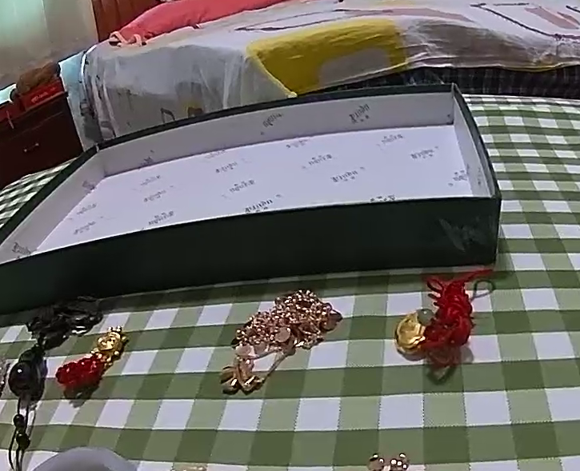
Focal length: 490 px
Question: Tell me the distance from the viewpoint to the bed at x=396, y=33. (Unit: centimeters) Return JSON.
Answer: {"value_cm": 64.1}

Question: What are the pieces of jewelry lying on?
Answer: A checkered cloth

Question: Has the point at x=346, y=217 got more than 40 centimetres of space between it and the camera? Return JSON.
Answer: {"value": false}

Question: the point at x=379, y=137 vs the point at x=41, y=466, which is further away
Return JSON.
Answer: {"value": "point at x=379, y=137"}

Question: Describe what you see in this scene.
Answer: Several pieces of jewelry, some gold-colored and some with red or black cords or beads, are laid out on a green and white checked cloth. Behind them is an open dark green box with a white, printed interior. A bed with patterned bedding is in the background.

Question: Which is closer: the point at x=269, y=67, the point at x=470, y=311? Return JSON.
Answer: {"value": "point at x=470, y=311"}

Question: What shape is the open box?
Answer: Rectangular and shallow

